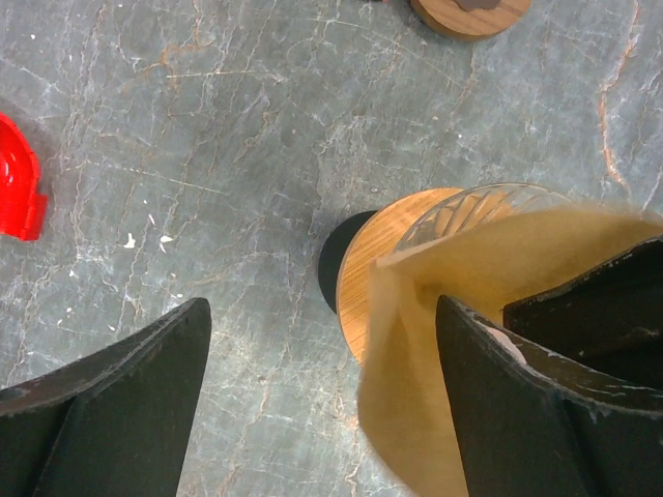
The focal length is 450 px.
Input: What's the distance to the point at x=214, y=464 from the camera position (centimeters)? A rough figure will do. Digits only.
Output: 34
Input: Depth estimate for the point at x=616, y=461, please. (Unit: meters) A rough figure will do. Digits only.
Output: 0.06
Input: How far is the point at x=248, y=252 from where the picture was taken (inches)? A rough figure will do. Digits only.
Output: 13
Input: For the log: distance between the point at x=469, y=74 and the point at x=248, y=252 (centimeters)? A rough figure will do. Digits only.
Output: 22
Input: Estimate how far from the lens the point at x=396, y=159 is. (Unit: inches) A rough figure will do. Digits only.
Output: 14
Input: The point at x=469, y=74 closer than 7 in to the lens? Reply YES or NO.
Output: NO
